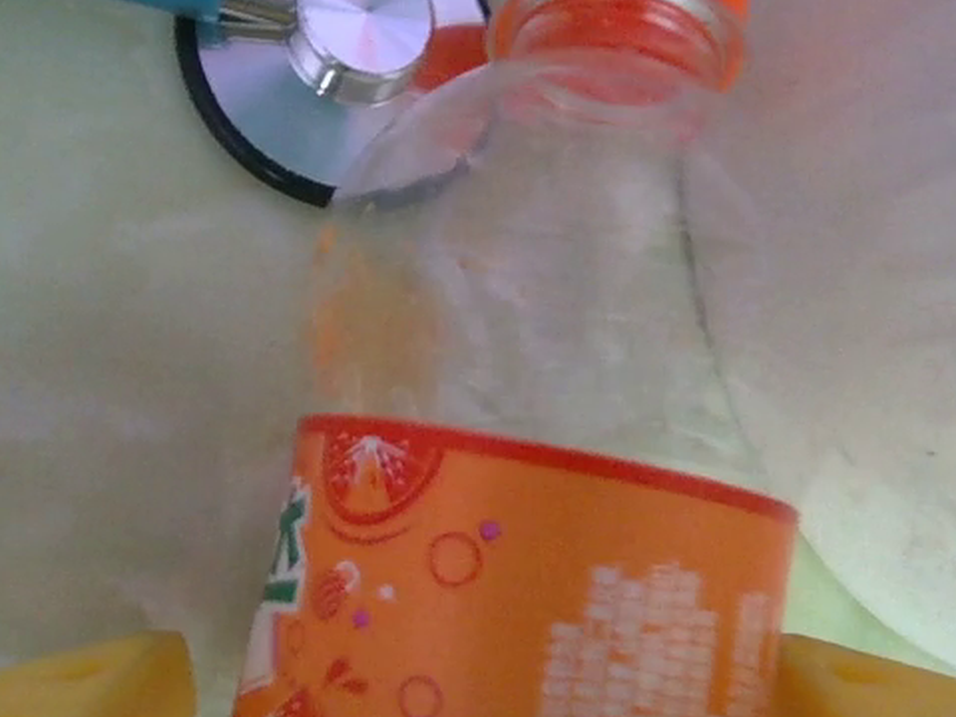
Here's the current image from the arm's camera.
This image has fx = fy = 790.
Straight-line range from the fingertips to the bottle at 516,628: 0.033 m.
